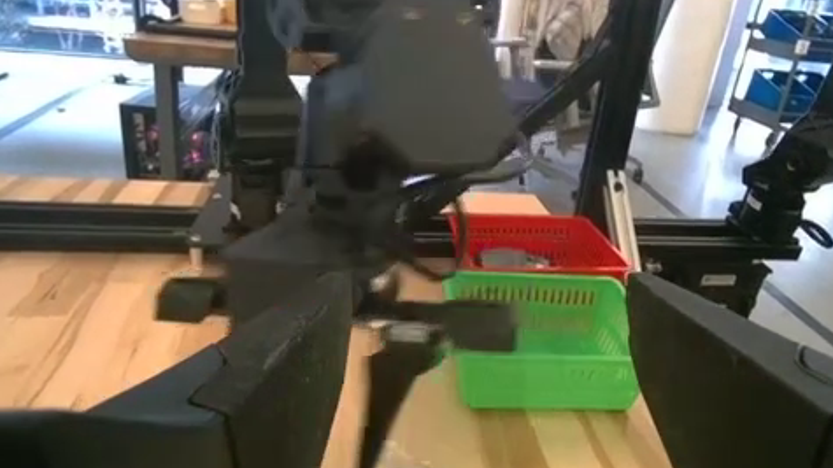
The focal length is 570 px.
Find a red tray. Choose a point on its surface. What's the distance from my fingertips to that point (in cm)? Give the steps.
Where the fingertips would meet: pixel (498, 299), depth ≈ 11.0 cm
Red tray: pixel (565, 239), depth ≈ 61.4 cm
Forward = object depth - fingertip depth = 61.4 - 11.0 = 50.4 cm
Right of the fingertips ≈ 11.9 cm
Down from the fingertips ≈ 2.3 cm
Total distance = √(forward² + right² + down²) = √(50.4² + 11.9² + 2.3²) = 51.8 cm
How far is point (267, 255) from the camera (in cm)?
23.0
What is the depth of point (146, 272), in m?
0.532
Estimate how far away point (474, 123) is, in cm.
22.2
